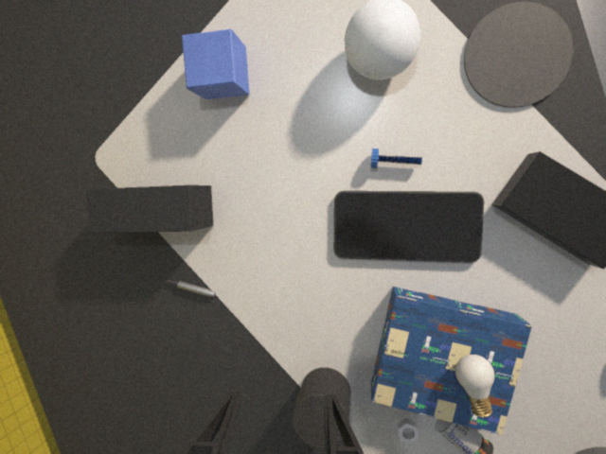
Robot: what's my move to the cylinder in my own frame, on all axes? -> 12 mm to the right, 147 mm down and 200 mm forward.
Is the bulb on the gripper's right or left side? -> Right.
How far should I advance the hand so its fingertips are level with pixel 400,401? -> Approximately 211 mm.
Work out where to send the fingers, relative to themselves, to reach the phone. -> 105 mm to the right, 15 mm up and 255 mm forward.
